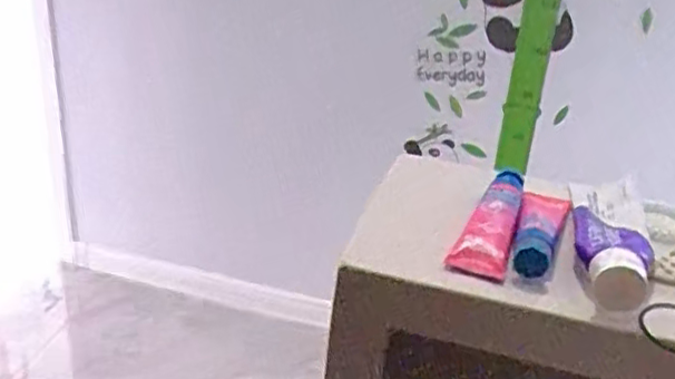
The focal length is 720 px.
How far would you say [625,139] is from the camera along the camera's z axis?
171.7cm

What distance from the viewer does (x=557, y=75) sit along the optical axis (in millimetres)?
1670

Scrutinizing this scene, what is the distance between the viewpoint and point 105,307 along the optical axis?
81.67 inches

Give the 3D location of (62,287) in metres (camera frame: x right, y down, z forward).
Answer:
(-0.842, 0.299, 2.208)

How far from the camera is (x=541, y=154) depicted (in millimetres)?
1724

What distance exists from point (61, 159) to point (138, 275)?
43.3cm

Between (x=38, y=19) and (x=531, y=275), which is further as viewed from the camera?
(x=38, y=19)

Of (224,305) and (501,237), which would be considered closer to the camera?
(501,237)

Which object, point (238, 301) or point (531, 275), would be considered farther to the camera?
point (238, 301)

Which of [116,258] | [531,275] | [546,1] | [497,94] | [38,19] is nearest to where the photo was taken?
[531,275]

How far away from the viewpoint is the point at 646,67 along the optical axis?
1.64m

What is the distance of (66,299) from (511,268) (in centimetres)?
201.7

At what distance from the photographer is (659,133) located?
1704mm

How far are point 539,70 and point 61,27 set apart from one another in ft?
4.12

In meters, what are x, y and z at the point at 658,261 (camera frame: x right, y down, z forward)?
(0.210, 0.047, 0.470)

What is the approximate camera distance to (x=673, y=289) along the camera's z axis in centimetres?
45.3

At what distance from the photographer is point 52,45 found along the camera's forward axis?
2.01 metres

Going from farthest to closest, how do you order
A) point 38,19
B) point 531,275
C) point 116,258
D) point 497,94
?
1. point 116,258
2. point 38,19
3. point 497,94
4. point 531,275

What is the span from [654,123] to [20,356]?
71.91 inches

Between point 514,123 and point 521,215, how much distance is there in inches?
50.11

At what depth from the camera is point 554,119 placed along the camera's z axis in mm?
1695

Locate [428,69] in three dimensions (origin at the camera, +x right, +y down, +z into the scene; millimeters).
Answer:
(227, -300, 1804)

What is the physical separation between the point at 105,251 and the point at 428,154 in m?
1.08
